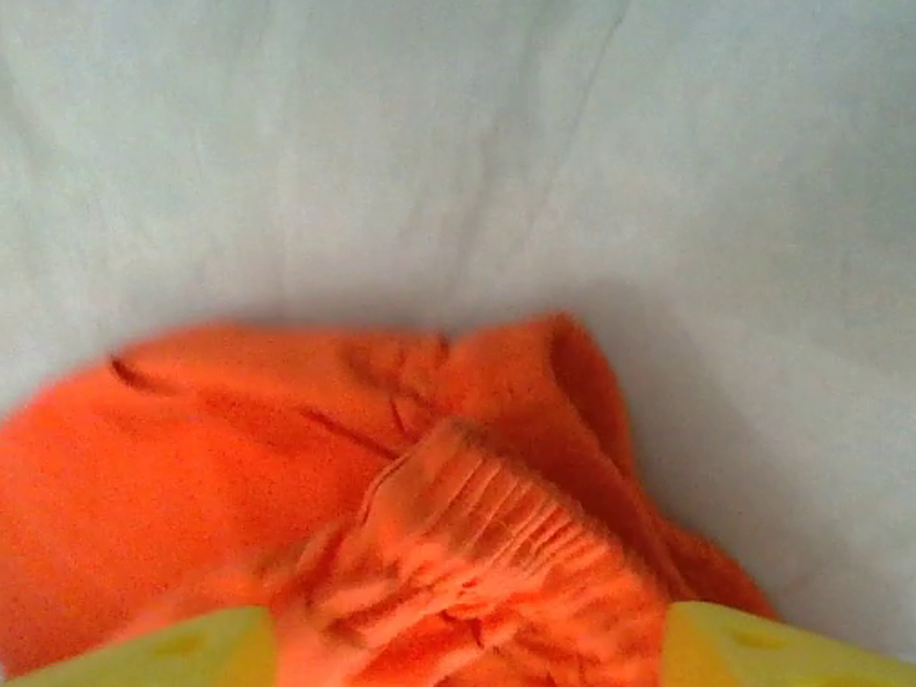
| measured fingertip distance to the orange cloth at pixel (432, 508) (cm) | 4.8 |
